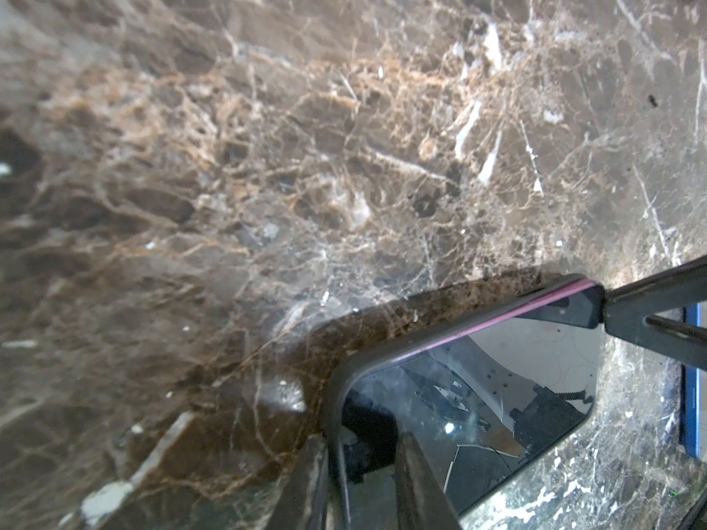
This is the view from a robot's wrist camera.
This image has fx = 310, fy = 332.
tool-frame planar gripper move to the dark phone case at [337, 383]	0.006 m left, 0.024 m up.
